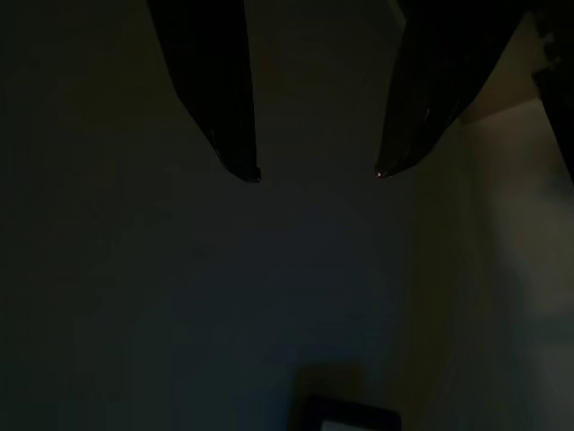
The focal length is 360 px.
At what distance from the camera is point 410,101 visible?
0.084 meters

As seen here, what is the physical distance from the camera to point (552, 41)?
79.8cm

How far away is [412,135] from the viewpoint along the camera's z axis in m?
0.084

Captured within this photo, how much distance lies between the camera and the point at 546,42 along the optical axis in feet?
2.648

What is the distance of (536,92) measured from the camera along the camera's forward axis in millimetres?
890

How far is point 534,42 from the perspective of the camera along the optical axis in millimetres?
813

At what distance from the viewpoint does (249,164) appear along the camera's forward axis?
0.310 ft

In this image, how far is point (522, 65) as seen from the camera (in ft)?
2.790

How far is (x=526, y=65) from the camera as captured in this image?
2.787ft
